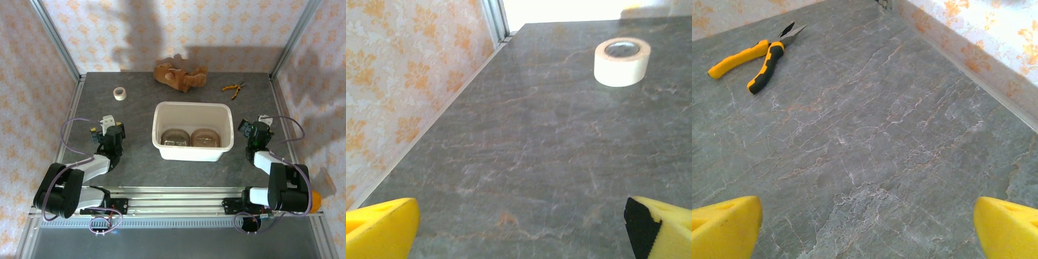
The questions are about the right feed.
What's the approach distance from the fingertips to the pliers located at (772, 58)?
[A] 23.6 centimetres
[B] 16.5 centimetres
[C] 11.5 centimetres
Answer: [A]
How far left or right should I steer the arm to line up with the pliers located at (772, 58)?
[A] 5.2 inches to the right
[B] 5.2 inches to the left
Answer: [B]
